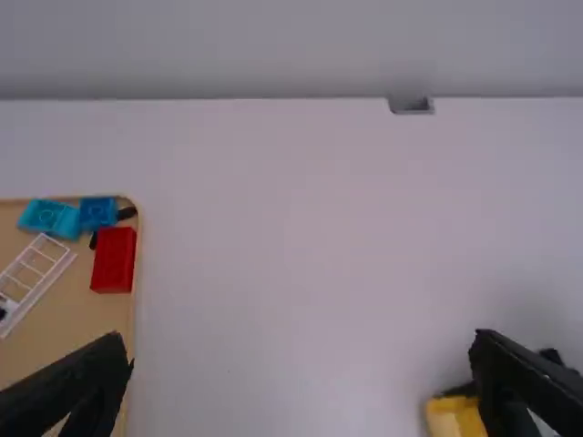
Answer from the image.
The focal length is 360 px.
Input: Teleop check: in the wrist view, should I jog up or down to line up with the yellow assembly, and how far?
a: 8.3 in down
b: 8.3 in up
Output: a: 8.3 in down
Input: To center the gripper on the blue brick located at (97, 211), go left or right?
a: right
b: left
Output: b: left
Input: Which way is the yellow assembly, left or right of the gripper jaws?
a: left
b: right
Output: b: right
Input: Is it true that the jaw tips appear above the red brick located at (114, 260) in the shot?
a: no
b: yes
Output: a: no
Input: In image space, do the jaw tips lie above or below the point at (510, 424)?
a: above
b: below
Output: a: above
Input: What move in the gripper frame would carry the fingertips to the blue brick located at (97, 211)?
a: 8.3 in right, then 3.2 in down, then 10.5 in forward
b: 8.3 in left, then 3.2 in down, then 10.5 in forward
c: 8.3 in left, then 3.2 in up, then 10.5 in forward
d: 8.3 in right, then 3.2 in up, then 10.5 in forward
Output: b: 8.3 in left, then 3.2 in down, then 10.5 in forward
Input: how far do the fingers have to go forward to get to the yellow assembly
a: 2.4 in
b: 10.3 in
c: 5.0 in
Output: c: 5.0 in
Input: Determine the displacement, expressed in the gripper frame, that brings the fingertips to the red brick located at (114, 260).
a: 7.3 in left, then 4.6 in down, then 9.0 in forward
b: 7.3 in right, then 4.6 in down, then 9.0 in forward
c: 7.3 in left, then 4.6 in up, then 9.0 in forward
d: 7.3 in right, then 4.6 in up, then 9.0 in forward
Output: a: 7.3 in left, then 4.6 in down, then 9.0 in forward
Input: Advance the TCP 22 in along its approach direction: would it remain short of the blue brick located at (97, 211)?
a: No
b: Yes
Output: a: No
